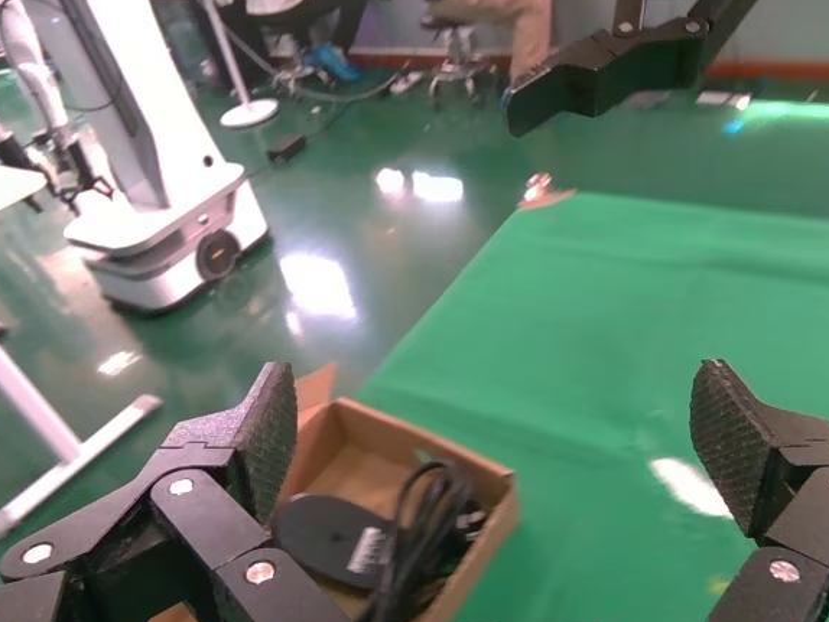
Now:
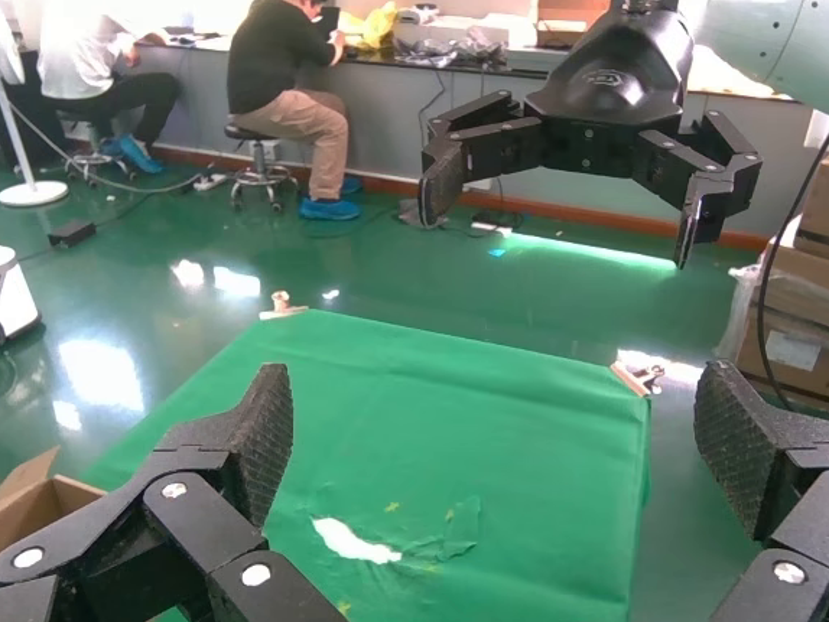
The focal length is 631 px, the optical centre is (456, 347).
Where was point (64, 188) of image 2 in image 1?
[274, 105]
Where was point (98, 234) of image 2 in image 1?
[308, 147]
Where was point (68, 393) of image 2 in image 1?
[293, 304]
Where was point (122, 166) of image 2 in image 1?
[322, 77]
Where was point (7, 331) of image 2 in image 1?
[243, 245]
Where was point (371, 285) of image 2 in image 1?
[587, 176]
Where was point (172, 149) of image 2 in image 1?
[367, 53]
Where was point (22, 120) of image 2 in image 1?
[234, 42]
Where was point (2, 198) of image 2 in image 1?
[224, 121]
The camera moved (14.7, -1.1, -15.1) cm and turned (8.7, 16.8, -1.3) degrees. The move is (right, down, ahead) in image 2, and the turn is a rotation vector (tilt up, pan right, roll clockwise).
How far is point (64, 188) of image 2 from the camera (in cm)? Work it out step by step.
Match in image 1: (274, 105)
Lens distortion: small
With the camera's turn undone = (274, 105) rotated by (-8.7, -16.8, 1.3) degrees = (69, 179)
Disparity in y = 179 - 188 = -9 px, too small to triangulate
Depth: about 356.2 cm
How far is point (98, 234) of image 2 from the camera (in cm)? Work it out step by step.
Match in image 1: (308, 147)
Lens distortion: small
With the camera's turn undone = (308, 147) rotated by (-8.7, -16.8, 1.3) degrees = (106, 226)
Disparity in x = 106 - 98 = 8 px, too small to triangulate
Depth: about 309.9 cm
